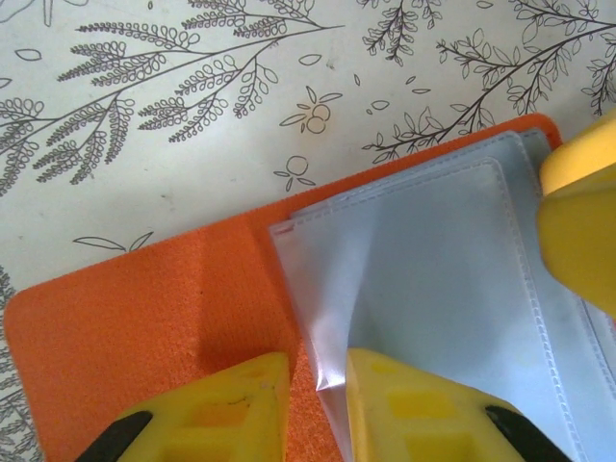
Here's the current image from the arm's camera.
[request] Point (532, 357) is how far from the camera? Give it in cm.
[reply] Depth: 10.2 centimeters.
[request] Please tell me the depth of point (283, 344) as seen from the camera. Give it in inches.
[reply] About 3.8 inches from the camera.
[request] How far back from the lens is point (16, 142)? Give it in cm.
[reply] Somewhere near 9.0 centimeters.
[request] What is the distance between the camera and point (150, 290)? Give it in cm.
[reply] Depth: 9.1 centimeters.
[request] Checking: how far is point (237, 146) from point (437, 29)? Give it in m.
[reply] About 0.072 meters, straight-line.
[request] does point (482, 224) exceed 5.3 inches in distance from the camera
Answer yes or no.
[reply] no
